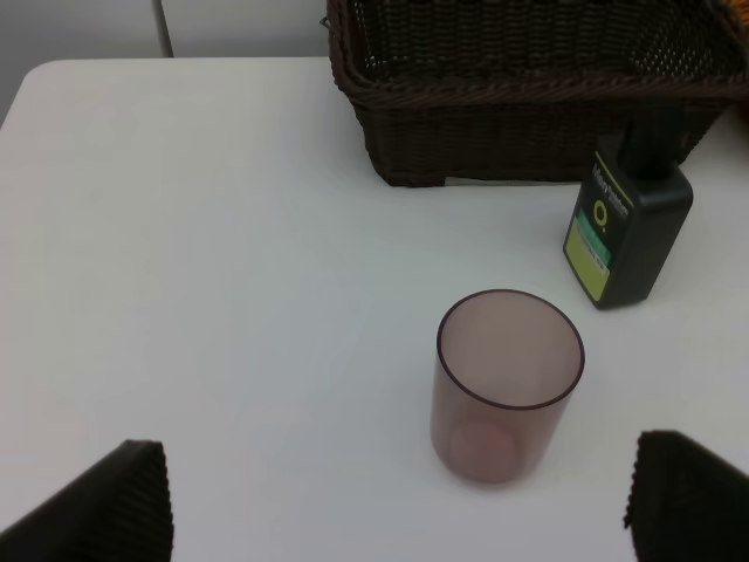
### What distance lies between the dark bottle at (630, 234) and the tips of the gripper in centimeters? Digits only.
31.9

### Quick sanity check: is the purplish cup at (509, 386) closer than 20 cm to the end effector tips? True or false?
false

